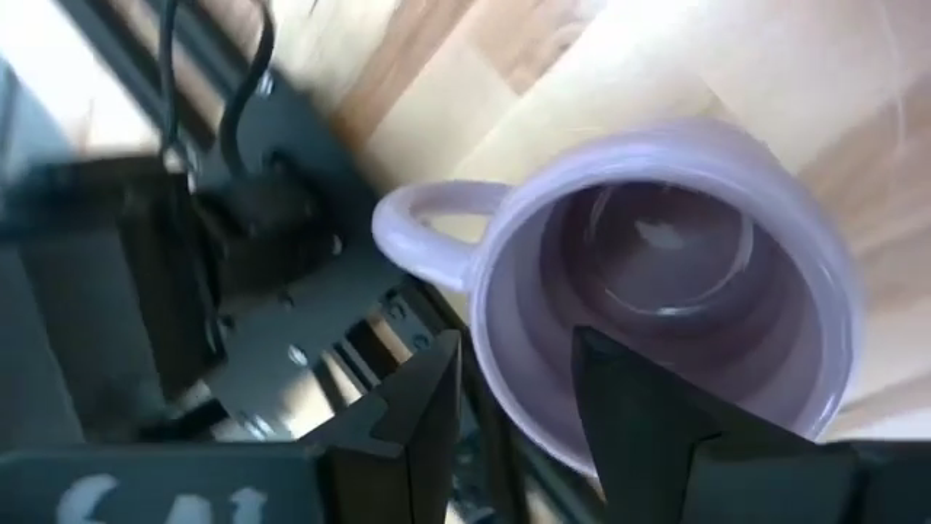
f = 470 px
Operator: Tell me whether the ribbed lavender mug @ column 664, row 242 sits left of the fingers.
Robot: no
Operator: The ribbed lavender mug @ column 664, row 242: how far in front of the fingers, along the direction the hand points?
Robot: about 3.0 inches
